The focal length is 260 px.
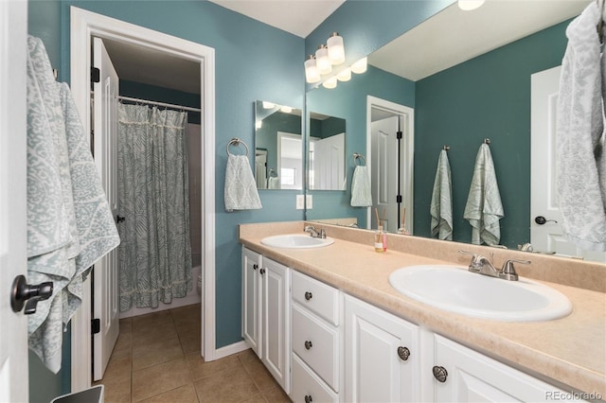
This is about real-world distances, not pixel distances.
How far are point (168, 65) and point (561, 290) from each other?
126 inches

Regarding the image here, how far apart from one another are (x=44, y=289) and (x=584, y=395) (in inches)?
39.6

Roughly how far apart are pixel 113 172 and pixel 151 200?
902mm

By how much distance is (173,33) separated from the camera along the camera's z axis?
1669mm

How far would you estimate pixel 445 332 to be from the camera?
0.64 meters

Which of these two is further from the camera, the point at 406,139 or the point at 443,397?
the point at 406,139

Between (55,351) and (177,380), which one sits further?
(177,380)

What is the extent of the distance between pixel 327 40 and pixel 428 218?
4.85ft

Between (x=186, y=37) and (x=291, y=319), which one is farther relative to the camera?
(x=186, y=37)

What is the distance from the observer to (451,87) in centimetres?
122

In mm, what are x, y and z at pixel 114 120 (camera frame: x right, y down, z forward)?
(-1355, -581, 1894)

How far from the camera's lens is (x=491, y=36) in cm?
108

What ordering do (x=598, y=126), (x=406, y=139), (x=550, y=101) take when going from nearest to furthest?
(x=598, y=126) → (x=550, y=101) → (x=406, y=139)

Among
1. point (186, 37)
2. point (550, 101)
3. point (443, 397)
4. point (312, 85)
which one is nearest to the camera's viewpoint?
point (443, 397)

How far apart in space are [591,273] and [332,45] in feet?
5.66

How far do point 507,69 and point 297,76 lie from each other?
1479 mm

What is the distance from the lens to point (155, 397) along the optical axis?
4.80 feet

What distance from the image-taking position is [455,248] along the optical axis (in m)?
1.16

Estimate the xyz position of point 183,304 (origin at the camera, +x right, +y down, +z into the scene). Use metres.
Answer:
(-1.28, 1.09, 2.81)

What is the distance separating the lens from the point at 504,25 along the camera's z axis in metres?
1.04

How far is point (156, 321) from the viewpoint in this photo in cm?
243

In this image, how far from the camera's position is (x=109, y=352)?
1.81 m

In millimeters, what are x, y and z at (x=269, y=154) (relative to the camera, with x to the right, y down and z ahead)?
(-255, -356, 2004)
